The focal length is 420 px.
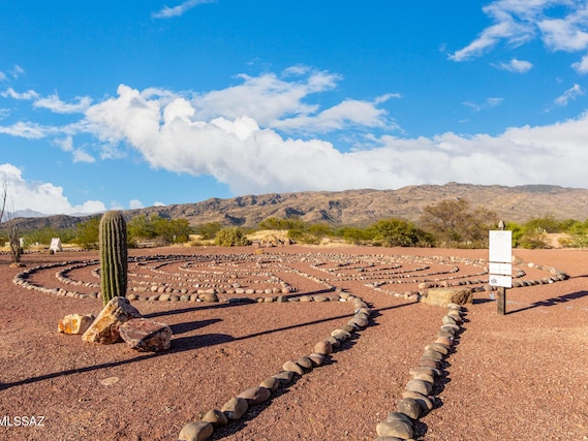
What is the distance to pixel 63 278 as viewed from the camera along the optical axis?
44.7ft

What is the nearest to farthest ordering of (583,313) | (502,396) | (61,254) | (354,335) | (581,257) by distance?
(502,396) < (354,335) < (583,313) < (581,257) < (61,254)

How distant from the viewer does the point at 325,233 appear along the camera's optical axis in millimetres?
45039

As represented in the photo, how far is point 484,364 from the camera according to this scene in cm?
580

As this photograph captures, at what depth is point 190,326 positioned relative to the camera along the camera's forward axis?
7.94 m

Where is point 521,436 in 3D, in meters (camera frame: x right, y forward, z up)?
(2.11, 3.93, -2.01)

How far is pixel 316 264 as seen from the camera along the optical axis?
18209 mm

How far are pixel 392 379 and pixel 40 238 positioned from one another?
42965mm

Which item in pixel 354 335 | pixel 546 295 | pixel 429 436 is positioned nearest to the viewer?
pixel 429 436

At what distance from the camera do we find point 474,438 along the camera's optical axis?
152 inches

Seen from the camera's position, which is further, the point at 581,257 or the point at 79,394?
the point at 581,257

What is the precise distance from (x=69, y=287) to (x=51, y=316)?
13.3 ft

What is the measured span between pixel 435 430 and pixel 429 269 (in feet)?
44.4

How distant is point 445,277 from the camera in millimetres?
14499

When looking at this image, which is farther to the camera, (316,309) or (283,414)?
(316,309)

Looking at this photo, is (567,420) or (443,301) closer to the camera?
(567,420)

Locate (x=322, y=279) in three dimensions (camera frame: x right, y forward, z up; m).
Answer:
(0.94, 13.72, -1.93)

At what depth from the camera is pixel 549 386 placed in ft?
16.5

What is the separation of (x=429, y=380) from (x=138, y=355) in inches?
161

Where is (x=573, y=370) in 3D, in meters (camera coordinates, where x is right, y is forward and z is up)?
(3.64, 5.53, -1.96)

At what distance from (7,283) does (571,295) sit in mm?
16118

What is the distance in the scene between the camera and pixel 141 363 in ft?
19.3

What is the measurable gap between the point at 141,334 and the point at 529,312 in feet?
25.6
